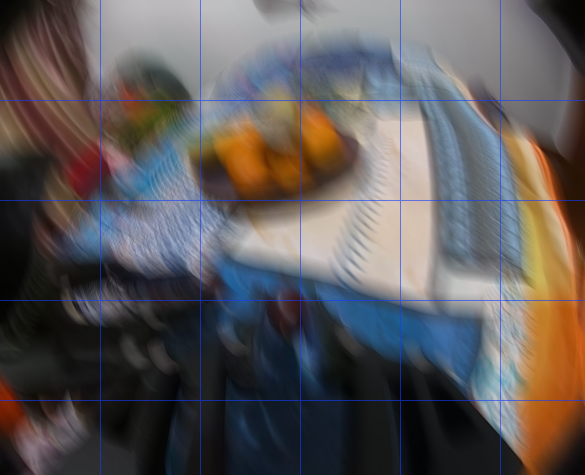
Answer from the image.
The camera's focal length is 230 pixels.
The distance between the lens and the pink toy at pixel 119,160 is 0.76 meters.
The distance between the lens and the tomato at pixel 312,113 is 0.24 meters.
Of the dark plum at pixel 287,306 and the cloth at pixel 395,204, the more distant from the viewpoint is the cloth.
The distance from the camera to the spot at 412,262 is 0.14 meters.
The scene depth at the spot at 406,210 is 0.16 meters.
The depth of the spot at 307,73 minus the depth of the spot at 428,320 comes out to 0.28 meters.
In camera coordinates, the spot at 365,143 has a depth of 0.23 meters.
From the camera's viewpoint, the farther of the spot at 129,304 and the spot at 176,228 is the spot at 176,228.
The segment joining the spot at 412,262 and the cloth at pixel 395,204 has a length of 0.05 meters.
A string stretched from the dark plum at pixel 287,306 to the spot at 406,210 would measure 0.12 meters.
